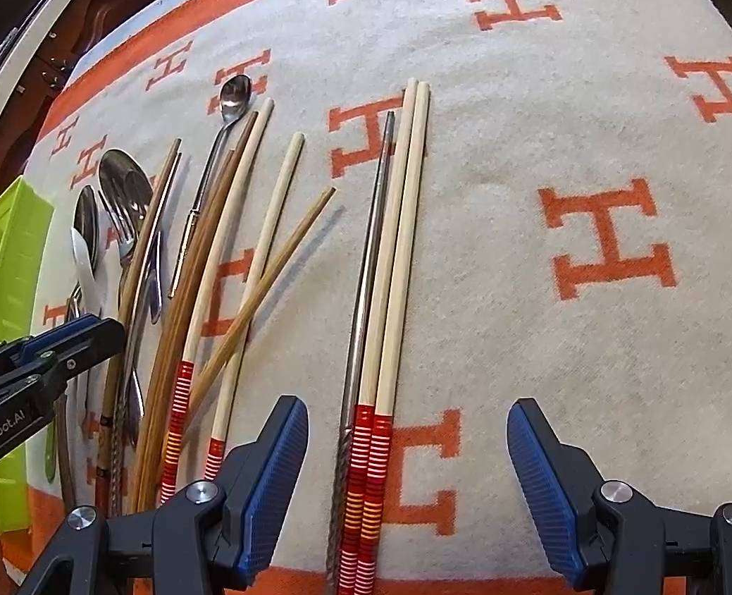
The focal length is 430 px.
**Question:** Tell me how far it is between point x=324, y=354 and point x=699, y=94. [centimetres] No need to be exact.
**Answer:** 21

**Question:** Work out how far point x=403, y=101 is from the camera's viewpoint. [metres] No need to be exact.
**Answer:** 0.19

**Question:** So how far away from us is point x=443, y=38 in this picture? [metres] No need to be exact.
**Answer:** 0.20

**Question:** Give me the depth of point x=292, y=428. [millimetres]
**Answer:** 104

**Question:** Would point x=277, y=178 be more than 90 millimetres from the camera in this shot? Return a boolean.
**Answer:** true

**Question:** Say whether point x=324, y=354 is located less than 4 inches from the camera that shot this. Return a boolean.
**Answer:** false

